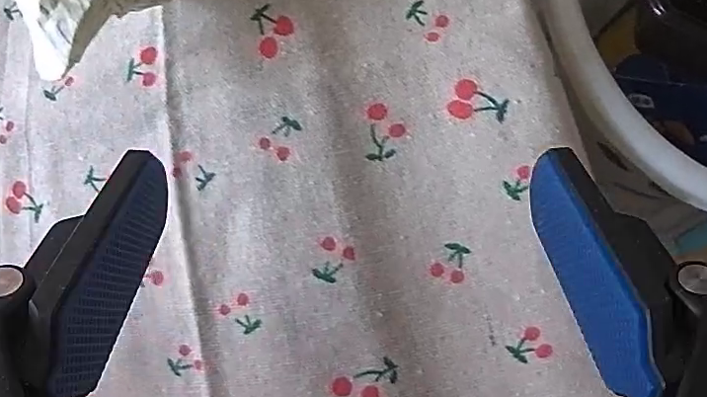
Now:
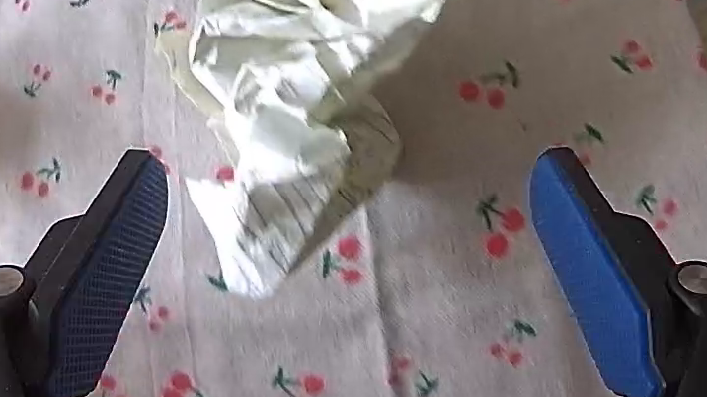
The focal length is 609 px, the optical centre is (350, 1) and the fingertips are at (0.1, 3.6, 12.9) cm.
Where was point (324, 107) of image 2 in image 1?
out of view
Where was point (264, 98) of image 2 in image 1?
out of view
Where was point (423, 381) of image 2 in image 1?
[201, 174]
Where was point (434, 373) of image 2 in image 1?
[211, 166]
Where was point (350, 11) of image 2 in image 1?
out of view
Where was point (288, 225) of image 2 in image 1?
[71, 2]
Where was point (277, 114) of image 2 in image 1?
out of view
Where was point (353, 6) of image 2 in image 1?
out of view
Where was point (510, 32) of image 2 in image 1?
out of view
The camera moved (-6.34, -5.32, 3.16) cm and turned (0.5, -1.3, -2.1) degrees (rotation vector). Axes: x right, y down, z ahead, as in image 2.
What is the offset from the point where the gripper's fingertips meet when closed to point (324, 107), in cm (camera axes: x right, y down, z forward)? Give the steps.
Match in image 1: out of view, so can't triangulate
Depth by eye: about 13.2 cm
Right of the camera = (x - centre x) * depth / focal length = (324 - 350) * 13.2 / 609 = -0.6 cm
Down from the camera = (y - centre y) * depth / focal length = (107 - 1) * 13.2 / 609 = 2.3 cm
From the fingertips = (right, down, depth) - fingertips = (-0.6, 2.3, 13.2) - (0.1, 3.6, 12.9) = (-0.7, -1.3, 0.3) cm
Between the fingers? maybe
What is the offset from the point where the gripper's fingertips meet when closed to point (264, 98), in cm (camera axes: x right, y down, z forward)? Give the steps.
Match in image 1: out of view, so can't triangulate
Depth by eye: about 13.7 cm
Right of the camera = (x - centre x) * depth / focal length = (264 - 350) * 13.7 / 609 = -1.9 cm
Down from the camera = (y - centre y) * depth / focal length = (98 - 1) * 13.7 / 609 = 2.2 cm
From the fingertips = (right, down, depth) - fingertips = (-1.9, 2.2, 13.7) - (0.1, 3.6, 12.9) = (-2.0, -1.4, 0.8) cm
Between the fingers? maybe
